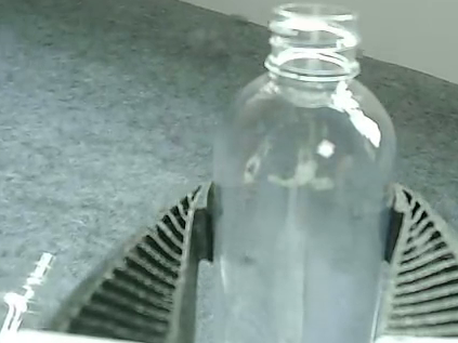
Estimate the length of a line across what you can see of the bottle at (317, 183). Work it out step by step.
Actual size ≈ 4.2 cm
Opposite edges: (215, 181), (389, 185)
Size in the image = √((389 - 215)² + (185 - 181)²) = 174 px
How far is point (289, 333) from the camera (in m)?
0.12
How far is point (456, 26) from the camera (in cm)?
42.5
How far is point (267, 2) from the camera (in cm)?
49.0
